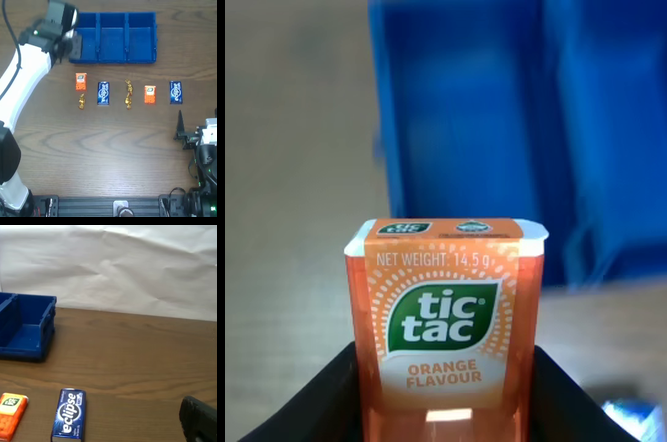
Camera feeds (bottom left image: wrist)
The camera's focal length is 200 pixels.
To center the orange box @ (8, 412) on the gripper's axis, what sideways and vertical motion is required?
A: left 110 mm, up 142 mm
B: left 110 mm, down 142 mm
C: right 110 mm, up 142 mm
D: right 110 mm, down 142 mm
B
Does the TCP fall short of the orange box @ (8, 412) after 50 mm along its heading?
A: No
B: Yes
B
